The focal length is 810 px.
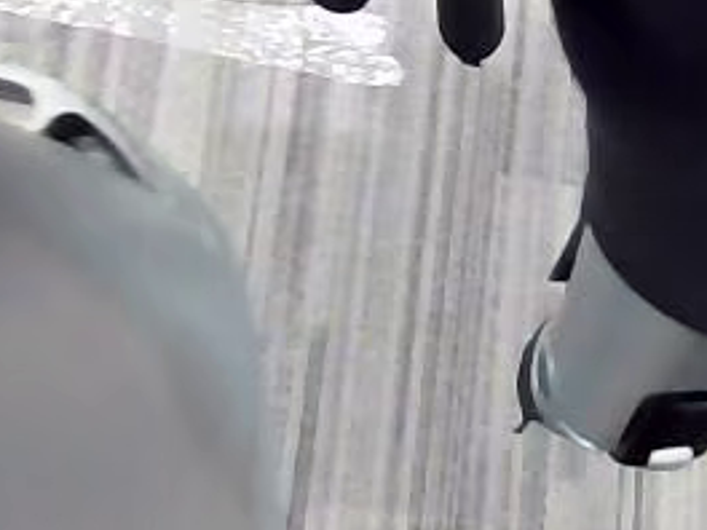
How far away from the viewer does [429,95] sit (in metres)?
0.65

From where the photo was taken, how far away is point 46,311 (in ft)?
0.71

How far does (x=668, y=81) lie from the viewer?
63mm

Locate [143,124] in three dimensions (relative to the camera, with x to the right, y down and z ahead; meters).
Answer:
(-0.142, -0.100, 0.612)

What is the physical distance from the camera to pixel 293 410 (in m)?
0.64

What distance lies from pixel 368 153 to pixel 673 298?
0.56 meters

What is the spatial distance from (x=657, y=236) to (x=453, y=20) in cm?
12.0

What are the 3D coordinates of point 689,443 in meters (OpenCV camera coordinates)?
(0.066, 0.036, 0.156)

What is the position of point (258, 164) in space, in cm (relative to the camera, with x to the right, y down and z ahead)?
(-6.7, -7.4, 62.4)

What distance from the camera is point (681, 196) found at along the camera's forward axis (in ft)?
0.24

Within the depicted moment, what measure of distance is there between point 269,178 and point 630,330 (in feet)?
1.77

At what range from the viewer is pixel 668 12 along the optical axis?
5.8cm

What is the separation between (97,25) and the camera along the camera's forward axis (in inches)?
22.15

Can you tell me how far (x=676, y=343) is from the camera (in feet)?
0.32

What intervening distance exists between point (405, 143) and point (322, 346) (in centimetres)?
16.5

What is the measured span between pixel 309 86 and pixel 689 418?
1.721 feet

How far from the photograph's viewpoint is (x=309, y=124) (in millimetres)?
628
